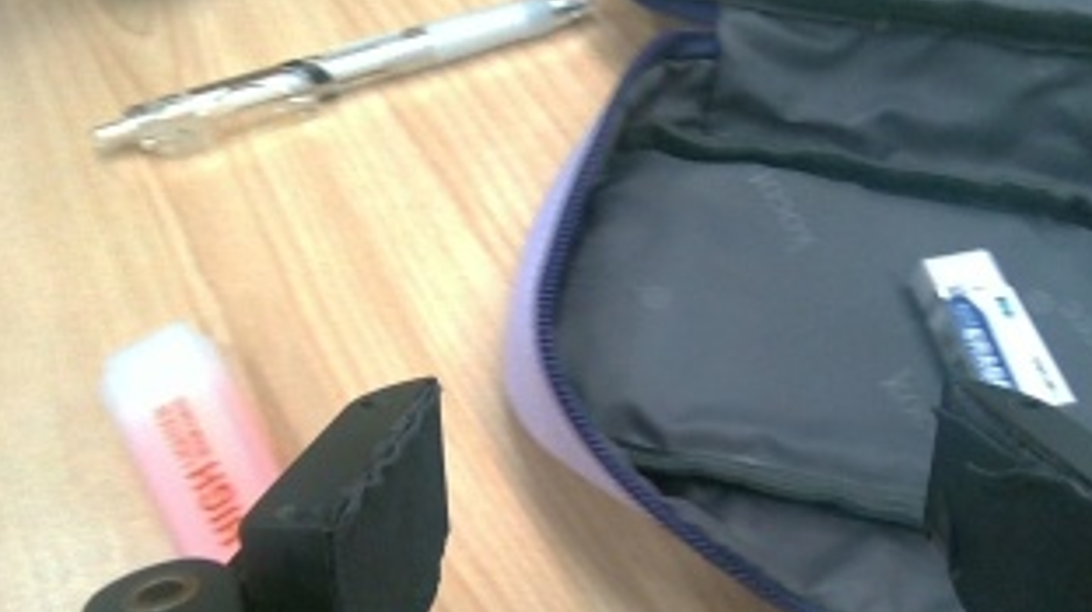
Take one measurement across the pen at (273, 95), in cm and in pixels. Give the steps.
True size ≈ 14.8 cm
Opposite edges: (100, 147), (590, 3)
Size in the image = √((590 − 100)² + (147 − 3)²) = 511 px
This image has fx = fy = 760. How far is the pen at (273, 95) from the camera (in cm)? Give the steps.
Distance = focal length × true size ÷ size in the image = 760 × 14.8 ÷ 511 = 22.0 cm
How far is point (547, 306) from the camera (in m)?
0.148
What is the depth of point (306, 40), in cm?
23.4
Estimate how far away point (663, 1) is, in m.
0.205
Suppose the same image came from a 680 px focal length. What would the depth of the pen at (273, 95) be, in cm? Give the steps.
Distance = focal length × true size ÷ size in the image = 680 × 14.8 ÷ 511 = 19.7 cm
